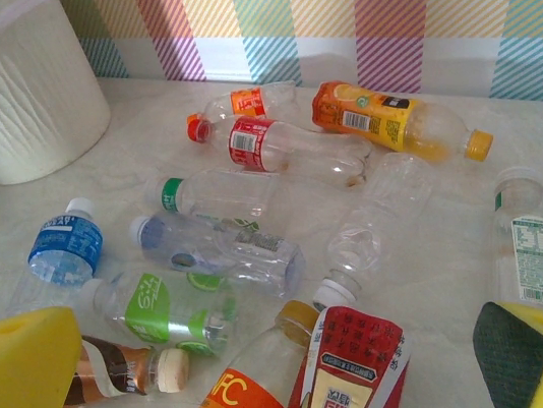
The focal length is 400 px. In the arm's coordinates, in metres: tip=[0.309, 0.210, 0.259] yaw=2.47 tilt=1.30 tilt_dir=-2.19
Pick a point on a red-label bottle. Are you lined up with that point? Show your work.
Red-label bottle: pixel (255, 144)
Going straight down, the gripper lands: below the picture
Error right in the picture ≈ -0.054 m
Error up in the picture ≈ 0.316 m
Picture right, in the arm's axes = (cos(yaw), sin(yaw)) = (cos(2.47), sin(2.47)) = (-0.783, 0.622)
Picture up, in the arm's axes = (-sin(yaw), cos(yaw)) = (-0.622, -0.783)
Move = error right · picture right + error up · picture up = -0.054 · (-0.783, 0.622) + 0.316 · (-0.622, -0.783) = (-0.154, -0.281) m
Goal = tip + move = (0.309, 0.210) + (-0.154, -0.281) = (0.155, -0.071) m
Distance to move = √((-0.154)² + (-0.281)²) = 0.320 m
Lined up (within 0.02 m)? 0.320 ≥ 0.02, so no
